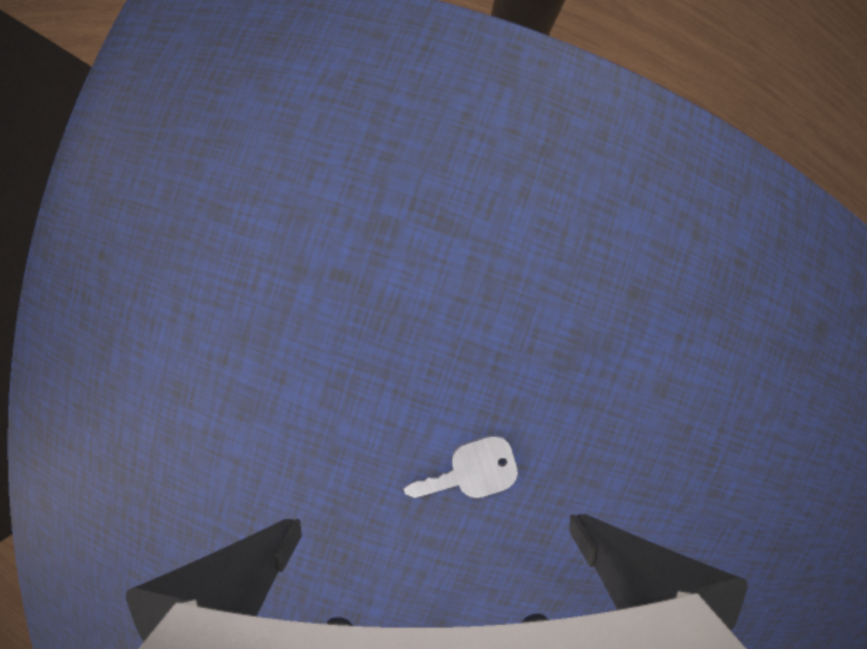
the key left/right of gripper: Right
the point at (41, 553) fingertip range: 260 millimeters
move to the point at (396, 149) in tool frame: Left: 15 millimeters; up: 127 millimeters; forward: 50 millimeters
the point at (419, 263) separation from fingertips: 96 millimeters
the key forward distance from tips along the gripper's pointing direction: 49 millimeters
